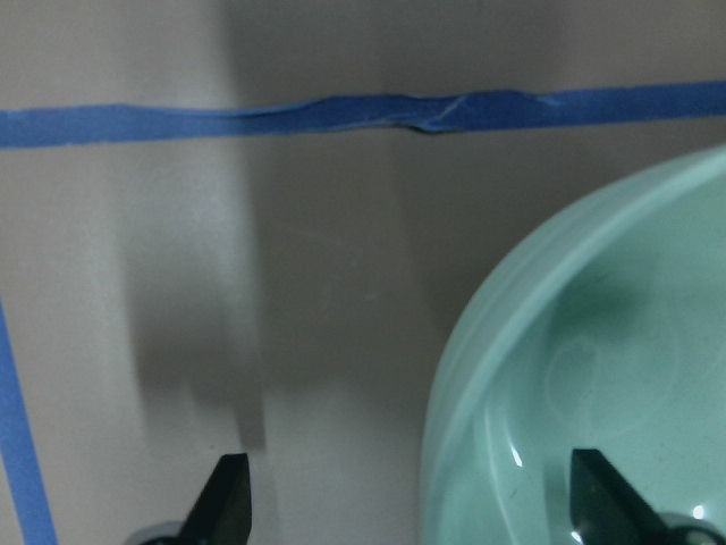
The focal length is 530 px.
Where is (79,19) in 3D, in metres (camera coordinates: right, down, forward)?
(-0.072, -0.064, 0.131)

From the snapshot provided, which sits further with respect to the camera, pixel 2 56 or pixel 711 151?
pixel 711 151

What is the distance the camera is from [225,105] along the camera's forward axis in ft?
0.457

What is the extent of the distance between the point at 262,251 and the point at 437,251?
0.166 ft

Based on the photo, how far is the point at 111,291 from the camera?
148 mm

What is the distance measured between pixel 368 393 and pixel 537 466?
0.055m

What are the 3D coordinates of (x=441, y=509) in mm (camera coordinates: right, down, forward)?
(20, 62, 138)

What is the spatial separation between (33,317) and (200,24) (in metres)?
0.093

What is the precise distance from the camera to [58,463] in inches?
6.28

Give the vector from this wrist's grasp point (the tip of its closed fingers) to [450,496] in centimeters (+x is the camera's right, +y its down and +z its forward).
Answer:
(1.0, 0.2, -2.0)

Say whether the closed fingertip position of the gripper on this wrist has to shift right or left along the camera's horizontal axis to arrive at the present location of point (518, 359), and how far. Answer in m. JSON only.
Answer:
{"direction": "right", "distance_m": 0.032}

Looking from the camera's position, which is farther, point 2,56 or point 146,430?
point 146,430

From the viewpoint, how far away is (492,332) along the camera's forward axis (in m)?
0.143

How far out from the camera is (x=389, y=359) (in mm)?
160

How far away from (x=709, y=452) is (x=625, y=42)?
126mm

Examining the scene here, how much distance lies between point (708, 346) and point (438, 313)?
0.082 meters

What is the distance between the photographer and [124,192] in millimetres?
142

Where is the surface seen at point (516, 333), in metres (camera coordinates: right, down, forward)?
(0.040, 0.016, 0.141)

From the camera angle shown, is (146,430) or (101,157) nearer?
(101,157)

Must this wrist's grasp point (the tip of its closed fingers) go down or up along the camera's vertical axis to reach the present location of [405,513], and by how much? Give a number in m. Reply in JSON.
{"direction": "down", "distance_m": 0.021}

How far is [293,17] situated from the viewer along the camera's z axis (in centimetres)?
13.6

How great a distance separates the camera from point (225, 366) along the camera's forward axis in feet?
0.515

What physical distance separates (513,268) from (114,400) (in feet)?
0.406

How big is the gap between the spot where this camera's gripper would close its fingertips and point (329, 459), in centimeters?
2.5

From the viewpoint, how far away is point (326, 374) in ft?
0.524
